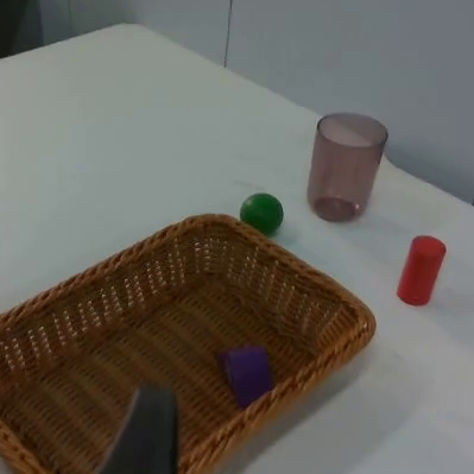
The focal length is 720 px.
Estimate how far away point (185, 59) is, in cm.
109.9
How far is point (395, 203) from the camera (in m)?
0.801
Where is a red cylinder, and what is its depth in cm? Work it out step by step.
Location: (428, 250)
Opposite edges: (410, 304), (432, 238)
Apparent size = √((432 − 410)² + (304 − 238)²) = 70 px
True size ≈ 6.6 cm
Distance = focal length × true size ÷ apparent size = 720 × 6.6 ÷ 70 = 67.9 cm
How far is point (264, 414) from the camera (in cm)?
48.8
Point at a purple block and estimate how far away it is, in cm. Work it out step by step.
Location: (245, 364)
Opposite edges: (228, 382), (269, 365)
Apparent size = √((269 − 228)² + (382 − 365)²) = 44 px
True size ≈ 3.4 cm
Distance = focal length × true size ÷ apparent size = 720 × 3.4 ÷ 44 = 55.6 cm
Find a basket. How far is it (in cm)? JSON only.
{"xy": [45, 378], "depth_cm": 57.3}
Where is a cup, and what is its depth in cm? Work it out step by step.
Location: (348, 149)
Opposite edges: (336, 221), (355, 114)
Apparent size = √((355 − 336)² + (221 − 114)²) = 109 px
True size ≈ 11.2 cm
Distance = focal length × true size ÷ apparent size = 720 × 11.2 ÷ 109 = 74.0 cm
